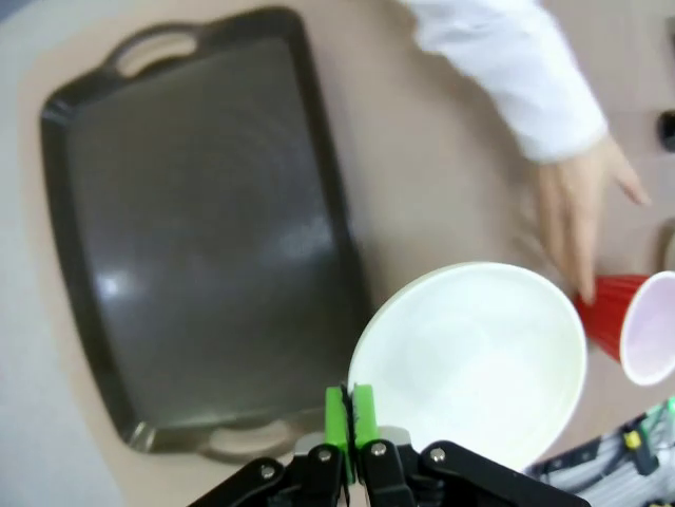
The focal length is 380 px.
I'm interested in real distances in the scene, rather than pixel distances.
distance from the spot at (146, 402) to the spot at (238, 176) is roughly 0.233 metres
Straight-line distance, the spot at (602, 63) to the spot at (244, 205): 0.452 metres.
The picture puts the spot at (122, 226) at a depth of 0.306 metres.
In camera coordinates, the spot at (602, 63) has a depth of 0.338 metres.
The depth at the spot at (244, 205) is 0.316 metres.
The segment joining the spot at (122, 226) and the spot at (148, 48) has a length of 0.168 metres.
